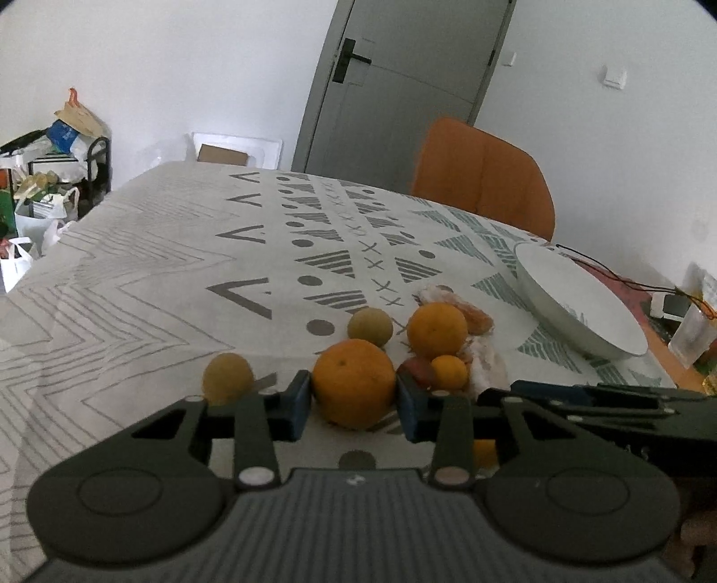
distance camera the large orange near (353, 383)
a) 142 mm b) 230 mm
a
What's the depth of the surface at (434, 383) in this frame?
a) 382 mm b) 179 mm
b
Which of these two is further from the camera: the surface at (635, 247), the surface at (242, 387)?
a) the surface at (242, 387) b) the surface at (635, 247)
b
The surface at (186, 291) vs the surface at (160, 150): is the first one nearer the camera?
a) No b) Yes
b
If I drew a straight line from the surface at (365, 432) to the large orange near (353, 383), how long would it be?
a) 10 mm b) 36 mm c) 68 mm d) 19 mm
b
Let me know the depth of the surface at (365, 432).
a) 55 mm b) 274 mm c) 93 mm d) 160 mm
d
Length of the straight line joining the surface at (186, 291) and the surface at (242, 387)?
a) 134 mm b) 92 mm
b
What distance separates the surface at (81, 242) from the camera?
a) 361 mm b) 203 mm c) 644 mm d) 114 mm
b
